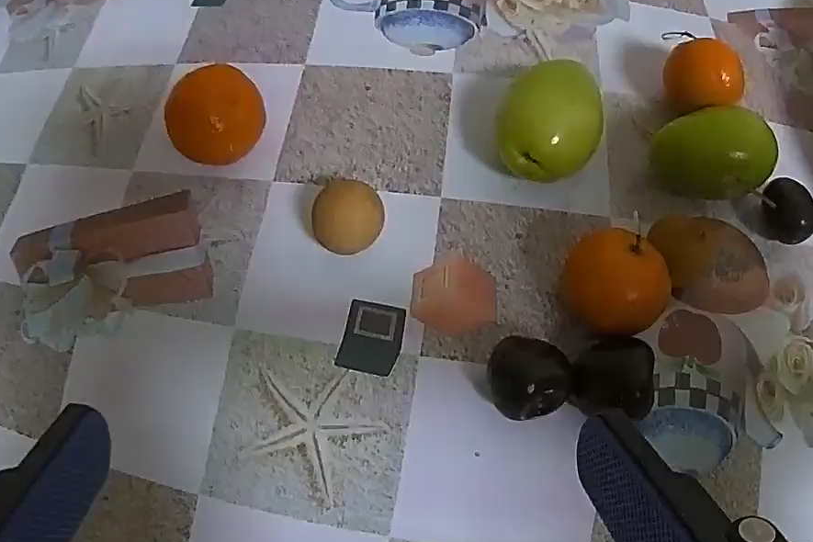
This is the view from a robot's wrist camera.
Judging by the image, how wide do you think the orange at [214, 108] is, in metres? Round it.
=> Looks like 0.04 m.
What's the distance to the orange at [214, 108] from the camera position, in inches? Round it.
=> Around 8 in.
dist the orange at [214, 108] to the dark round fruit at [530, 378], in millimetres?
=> Around 144 mm.
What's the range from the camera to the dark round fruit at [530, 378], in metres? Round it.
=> Around 0.16 m.
